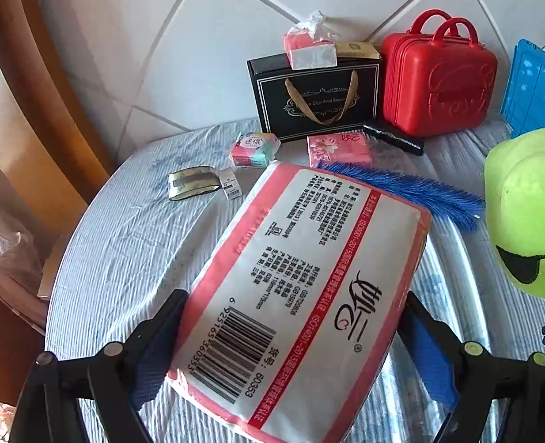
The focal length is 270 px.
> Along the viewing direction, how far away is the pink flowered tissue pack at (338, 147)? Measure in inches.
19.5 inches
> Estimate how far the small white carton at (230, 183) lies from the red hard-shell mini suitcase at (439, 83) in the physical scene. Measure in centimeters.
47.1 centimeters
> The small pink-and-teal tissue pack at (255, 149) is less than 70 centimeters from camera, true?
yes
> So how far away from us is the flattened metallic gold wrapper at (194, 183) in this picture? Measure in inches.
20.1 inches
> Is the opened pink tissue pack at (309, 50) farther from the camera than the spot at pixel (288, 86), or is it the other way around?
the spot at pixel (288, 86)
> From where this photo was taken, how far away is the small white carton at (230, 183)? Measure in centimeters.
51.5 centimeters
